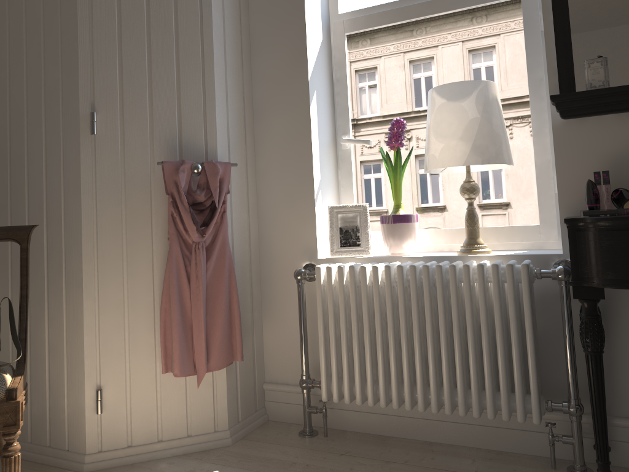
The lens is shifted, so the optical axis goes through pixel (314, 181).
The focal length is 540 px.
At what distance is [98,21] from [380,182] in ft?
4.42

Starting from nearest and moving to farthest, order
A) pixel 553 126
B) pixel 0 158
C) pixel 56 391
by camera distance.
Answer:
pixel 553 126 → pixel 56 391 → pixel 0 158

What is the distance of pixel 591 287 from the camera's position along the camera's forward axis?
5.05ft

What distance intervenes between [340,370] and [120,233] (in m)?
0.99

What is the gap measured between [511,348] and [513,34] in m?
1.24

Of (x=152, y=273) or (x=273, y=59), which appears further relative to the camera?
(x=273, y=59)

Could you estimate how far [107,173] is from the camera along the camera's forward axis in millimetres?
2065

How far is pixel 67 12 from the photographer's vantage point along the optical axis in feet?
6.91

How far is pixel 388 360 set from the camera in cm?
206

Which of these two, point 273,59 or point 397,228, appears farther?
point 273,59

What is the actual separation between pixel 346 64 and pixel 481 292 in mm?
1240

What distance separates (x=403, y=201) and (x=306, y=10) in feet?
3.12

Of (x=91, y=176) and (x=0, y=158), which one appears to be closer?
(x=91, y=176)

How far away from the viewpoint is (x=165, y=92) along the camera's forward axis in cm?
216

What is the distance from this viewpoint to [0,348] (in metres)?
1.65

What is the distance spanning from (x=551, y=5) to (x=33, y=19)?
78.6 inches

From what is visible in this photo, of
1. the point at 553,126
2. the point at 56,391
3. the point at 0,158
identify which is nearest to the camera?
the point at 553,126

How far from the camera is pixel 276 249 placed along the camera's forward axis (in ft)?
7.85

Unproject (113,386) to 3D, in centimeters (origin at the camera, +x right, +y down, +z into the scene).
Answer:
(-74, 76, 201)

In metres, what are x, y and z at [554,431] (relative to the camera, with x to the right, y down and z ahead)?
(0.83, 0.86, 1.87)

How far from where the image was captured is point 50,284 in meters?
2.08

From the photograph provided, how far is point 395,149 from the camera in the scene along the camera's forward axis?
228cm

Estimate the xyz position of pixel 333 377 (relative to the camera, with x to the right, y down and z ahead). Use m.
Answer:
(0.07, 0.75, 2.07)
